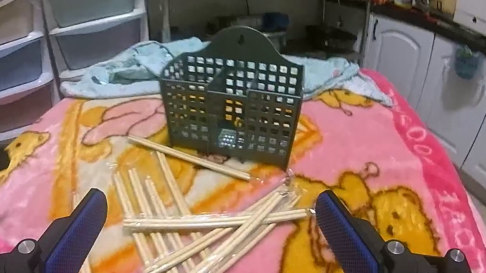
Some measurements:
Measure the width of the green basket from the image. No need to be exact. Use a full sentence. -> In reality, the green basket is 17 centimetres wide.
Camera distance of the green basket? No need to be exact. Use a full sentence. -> The camera's distance to the green basket comes out to 31 centimetres.
